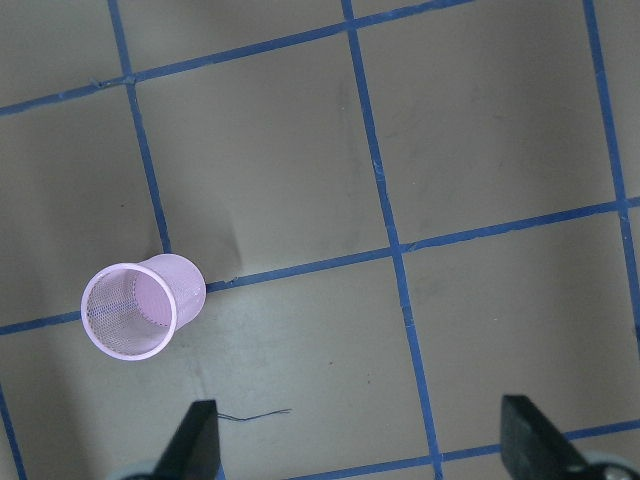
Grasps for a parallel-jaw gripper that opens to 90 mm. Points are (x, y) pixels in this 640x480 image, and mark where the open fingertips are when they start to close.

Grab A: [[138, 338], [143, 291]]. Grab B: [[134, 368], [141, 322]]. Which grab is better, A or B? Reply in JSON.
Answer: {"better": "B", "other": "too_narrow"}

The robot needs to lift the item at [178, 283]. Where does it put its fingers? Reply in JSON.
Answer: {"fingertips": [[79, 298], [162, 307]]}

